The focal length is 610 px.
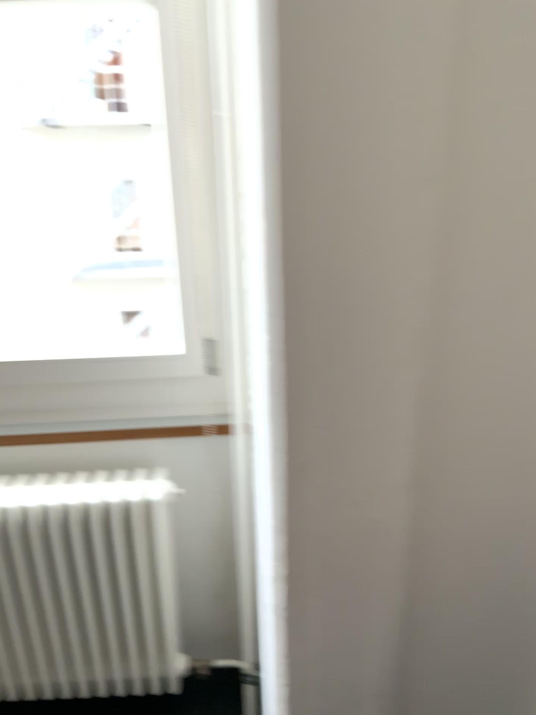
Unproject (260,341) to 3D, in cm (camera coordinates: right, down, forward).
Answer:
(-1, -3, 109)

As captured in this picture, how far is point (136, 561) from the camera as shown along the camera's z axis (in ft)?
4.69

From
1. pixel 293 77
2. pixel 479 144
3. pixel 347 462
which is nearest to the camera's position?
pixel 293 77

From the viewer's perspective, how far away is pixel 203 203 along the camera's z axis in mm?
1297

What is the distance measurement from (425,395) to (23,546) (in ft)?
3.33

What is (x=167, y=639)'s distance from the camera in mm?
1548

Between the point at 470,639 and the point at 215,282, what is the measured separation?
0.86 metres

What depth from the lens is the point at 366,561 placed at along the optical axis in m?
0.97

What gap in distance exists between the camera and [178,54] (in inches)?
47.9

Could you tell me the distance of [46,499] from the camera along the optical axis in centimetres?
137

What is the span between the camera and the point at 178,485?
5.02 feet

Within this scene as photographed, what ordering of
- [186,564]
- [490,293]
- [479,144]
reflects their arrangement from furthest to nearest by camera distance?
[186,564], [490,293], [479,144]

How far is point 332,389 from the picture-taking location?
86 cm

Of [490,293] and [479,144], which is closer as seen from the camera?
[479,144]

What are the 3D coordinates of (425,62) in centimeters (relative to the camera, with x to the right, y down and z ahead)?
(19, -35, 71)

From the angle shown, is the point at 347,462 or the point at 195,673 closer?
the point at 347,462

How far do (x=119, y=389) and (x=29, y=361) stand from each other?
216 mm

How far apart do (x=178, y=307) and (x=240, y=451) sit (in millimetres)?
352

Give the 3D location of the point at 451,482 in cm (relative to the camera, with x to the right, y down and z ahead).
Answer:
(29, 20, 95)

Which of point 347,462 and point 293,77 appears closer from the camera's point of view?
point 293,77

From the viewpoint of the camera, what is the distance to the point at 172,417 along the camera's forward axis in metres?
1.48

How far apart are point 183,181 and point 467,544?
89 cm

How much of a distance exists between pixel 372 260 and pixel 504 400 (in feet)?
1.02
